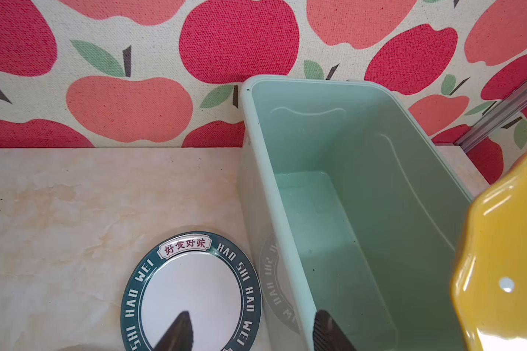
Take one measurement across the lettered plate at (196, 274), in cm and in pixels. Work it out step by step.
Physical size ≈ 18.1 cm
Edge pixels: (128, 280), (255, 334)
Size in the image = √((255 - 128)² + (334 - 280)²) = 138 px
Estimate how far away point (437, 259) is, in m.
0.327
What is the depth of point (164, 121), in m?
0.449
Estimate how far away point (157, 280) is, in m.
0.346
